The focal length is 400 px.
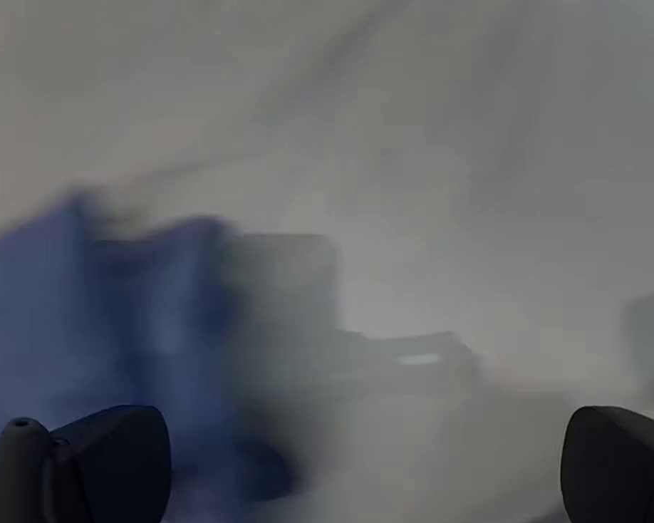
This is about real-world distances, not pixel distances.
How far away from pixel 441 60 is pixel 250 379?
0.668 ft

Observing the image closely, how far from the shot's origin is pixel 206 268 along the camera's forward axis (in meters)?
0.174

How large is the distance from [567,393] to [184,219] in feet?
0.714

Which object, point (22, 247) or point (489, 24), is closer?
point (22, 247)

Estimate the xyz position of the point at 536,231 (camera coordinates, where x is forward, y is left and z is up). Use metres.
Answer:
(0.203, -0.115, 0.015)

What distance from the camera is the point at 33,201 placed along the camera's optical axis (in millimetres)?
167

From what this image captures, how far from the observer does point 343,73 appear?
0.202m

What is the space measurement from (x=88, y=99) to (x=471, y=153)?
0.684 feet

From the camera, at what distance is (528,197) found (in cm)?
20.6

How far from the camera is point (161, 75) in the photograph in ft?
0.614

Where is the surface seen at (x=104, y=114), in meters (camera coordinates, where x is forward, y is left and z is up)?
(0.179, 0.115, 0.072)

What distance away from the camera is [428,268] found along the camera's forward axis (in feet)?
0.623

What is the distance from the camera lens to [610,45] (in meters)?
0.252

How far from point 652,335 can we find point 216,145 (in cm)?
28.3

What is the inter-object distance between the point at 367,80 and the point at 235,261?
0.119 metres

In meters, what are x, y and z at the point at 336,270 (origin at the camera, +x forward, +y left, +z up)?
(0.183, -0.004, -0.004)

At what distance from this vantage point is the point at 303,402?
0.579 feet

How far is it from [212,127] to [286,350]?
112 millimetres

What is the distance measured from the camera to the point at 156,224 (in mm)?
176
